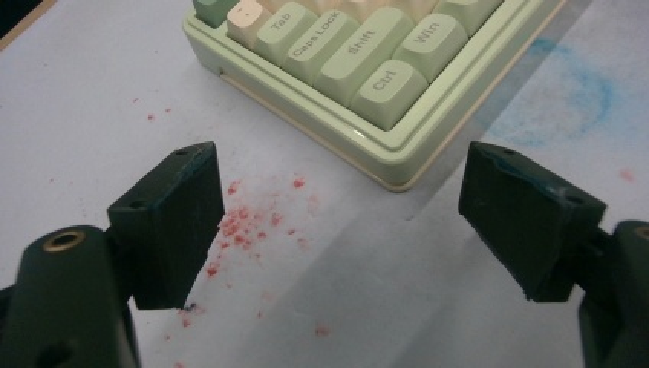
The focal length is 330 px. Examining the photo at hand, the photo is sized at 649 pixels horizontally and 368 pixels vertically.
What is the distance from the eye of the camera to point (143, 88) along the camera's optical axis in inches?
8.11

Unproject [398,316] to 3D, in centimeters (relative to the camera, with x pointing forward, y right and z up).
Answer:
(10.7, 2.4, -4.3)

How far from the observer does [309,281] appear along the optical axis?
12.1cm

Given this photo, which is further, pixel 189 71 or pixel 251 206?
pixel 189 71

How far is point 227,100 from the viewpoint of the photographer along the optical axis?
0.176 metres

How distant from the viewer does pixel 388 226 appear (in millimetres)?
120

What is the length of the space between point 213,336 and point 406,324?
0.071 metres

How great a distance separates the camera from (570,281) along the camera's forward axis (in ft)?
0.240

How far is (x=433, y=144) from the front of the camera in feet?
0.380

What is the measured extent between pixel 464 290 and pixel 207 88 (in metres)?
0.162

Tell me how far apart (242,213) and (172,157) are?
55 millimetres

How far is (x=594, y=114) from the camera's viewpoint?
0.373 ft

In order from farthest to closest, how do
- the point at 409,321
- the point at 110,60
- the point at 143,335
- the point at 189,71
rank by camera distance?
the point at 110,60 → the point at 189,71 → the point at 143,335 → the point at 409,321

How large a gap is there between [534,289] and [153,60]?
236 mm

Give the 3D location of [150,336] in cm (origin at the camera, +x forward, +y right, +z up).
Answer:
(13.1, -6.9, -6.0)

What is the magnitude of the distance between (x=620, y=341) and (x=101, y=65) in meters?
0.295

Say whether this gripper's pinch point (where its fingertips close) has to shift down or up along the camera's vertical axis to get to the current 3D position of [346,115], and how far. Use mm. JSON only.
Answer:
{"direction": "up", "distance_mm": 20}

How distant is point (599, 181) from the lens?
0.344 feet

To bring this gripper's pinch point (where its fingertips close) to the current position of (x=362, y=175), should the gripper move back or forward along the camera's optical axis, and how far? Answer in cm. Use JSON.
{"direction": "forward", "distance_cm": 2.5}

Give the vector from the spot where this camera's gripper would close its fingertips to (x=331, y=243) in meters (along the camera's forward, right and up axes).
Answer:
(0.017, -0.002, -0.026)

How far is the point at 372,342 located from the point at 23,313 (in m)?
0.088

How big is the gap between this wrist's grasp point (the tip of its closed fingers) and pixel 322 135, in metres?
0.033

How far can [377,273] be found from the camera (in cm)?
11.5

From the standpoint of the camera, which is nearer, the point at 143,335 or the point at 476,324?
the point at 476,324

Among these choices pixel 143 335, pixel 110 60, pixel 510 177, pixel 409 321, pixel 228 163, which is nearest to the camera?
pixel 510 177

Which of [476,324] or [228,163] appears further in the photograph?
[228,163]

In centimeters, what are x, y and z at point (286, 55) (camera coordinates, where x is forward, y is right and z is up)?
(13.0, -1.5, 5.0)
